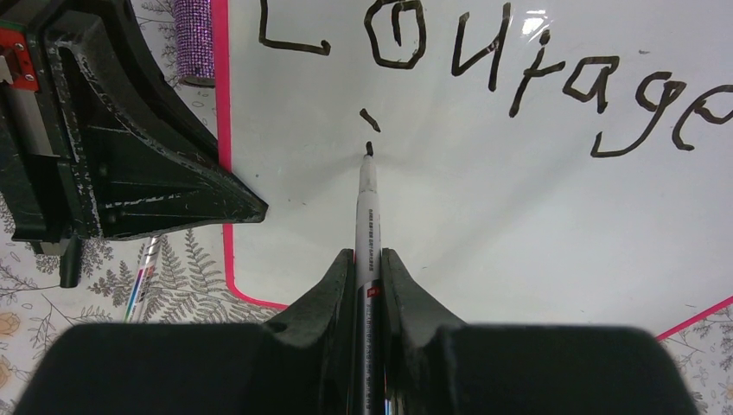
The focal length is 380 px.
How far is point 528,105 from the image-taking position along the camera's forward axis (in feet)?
0.529

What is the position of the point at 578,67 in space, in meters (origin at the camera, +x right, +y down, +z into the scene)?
(0.083, -0.058, 0.148)

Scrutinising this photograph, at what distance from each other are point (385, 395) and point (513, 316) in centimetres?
22.2

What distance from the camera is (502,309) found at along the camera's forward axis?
0.280 meters

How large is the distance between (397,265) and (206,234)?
0.233 metres

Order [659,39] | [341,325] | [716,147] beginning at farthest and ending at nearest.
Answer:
[716,147], [659,39], [341,325]

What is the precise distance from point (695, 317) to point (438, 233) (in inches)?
8.58

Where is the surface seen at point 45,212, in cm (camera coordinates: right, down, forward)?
(-13.2, 0.0, 15.0)

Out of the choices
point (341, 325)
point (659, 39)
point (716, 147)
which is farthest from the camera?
point (716, 147)

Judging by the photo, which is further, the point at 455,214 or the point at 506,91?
the point at 455,214

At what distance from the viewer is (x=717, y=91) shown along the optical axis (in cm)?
15.2

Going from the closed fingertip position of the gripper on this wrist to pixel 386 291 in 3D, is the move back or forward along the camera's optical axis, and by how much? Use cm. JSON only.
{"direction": "back", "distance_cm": 4.9}

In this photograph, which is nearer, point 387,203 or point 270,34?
point 270,34

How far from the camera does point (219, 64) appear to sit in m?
0.155

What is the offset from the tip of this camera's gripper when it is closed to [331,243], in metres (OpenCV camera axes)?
(-0.023, 0.001, 0.086)

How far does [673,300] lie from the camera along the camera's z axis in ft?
0.857

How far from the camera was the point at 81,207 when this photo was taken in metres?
0.159

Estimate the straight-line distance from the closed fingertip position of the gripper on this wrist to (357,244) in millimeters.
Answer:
8

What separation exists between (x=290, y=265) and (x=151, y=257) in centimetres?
12.4

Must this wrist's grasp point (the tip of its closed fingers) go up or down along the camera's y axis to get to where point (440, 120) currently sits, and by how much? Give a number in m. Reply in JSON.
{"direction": "up", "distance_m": 0.060}

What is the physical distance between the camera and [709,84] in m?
0.150

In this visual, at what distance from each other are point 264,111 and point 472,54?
93 mm

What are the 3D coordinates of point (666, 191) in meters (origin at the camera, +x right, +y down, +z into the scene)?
(0.153, -0.011, 0.191)

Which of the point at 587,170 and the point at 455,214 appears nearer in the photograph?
the point at 587,170

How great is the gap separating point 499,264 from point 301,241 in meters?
0.128

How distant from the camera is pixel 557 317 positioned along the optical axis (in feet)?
0.931

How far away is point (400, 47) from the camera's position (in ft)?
0.480
